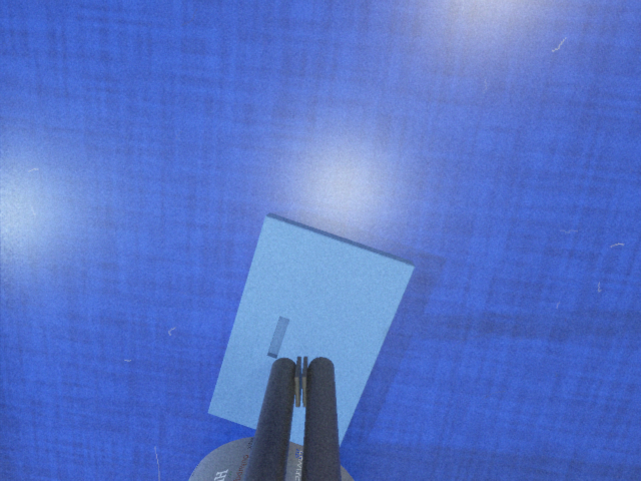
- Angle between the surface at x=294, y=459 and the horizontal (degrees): 90
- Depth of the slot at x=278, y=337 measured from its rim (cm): 0.4
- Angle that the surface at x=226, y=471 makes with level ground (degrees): 90
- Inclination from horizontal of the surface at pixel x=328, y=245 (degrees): 0
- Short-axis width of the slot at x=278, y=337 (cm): 0.5
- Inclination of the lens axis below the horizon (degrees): 76
